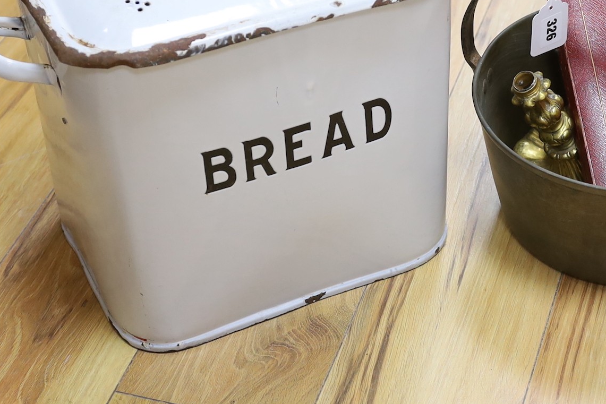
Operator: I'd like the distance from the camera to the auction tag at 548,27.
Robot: The auction tag at 548,27 has a depth from the camera of 43.7 inches.
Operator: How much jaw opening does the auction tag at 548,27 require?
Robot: The span of the auction tag at 548,27 from edge to edge is 1.1 inches.
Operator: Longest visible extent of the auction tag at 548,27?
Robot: The real-world length of the auction tag at 548,27 comes to approximately 1.8 inches.
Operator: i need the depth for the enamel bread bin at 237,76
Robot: Along the camera's viewing axis, the enamel bread bin at 237,76 is 38.5 inches out.
